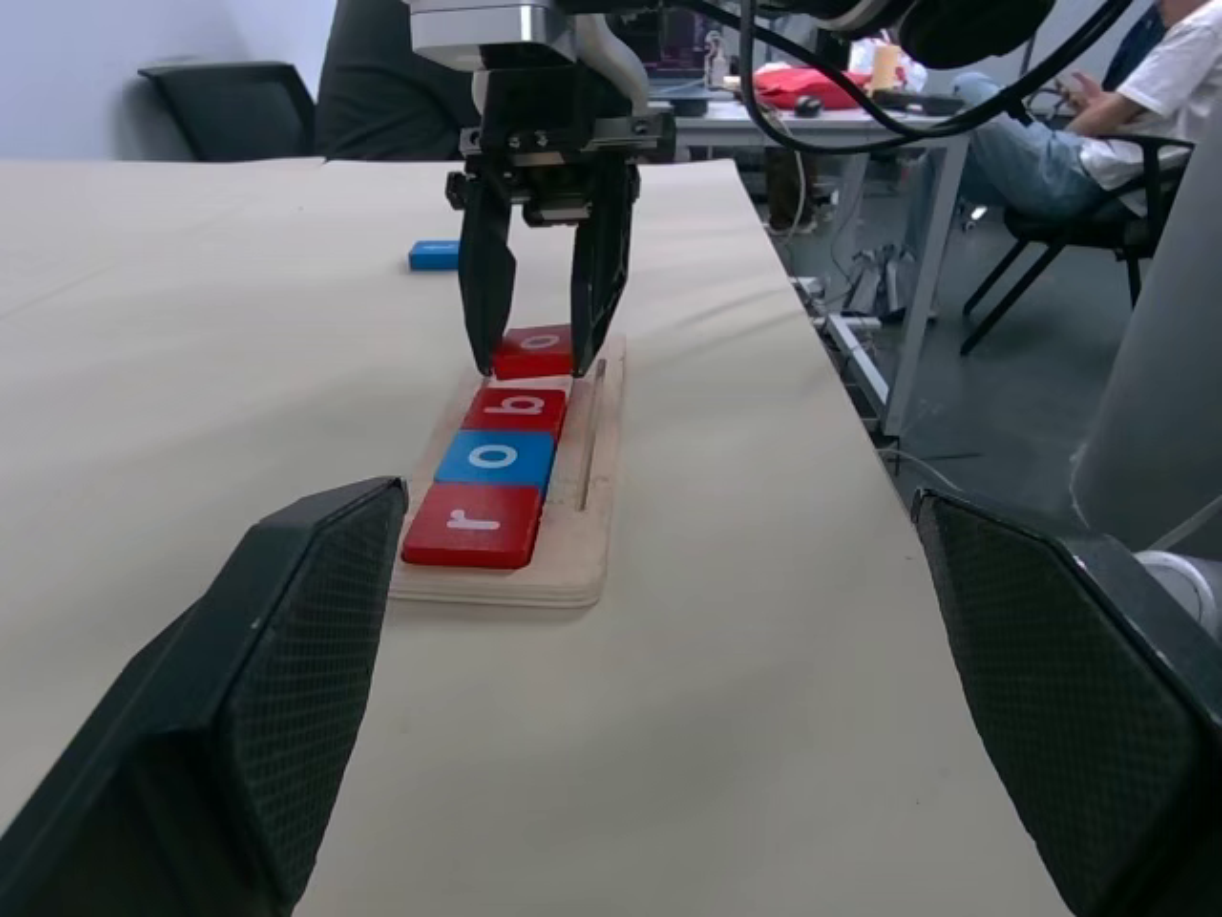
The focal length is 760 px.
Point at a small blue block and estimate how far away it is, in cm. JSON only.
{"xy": [482, 457], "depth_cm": 20.9}
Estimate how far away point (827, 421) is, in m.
0.267
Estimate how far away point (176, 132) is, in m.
1.003
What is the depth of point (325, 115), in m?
1.045
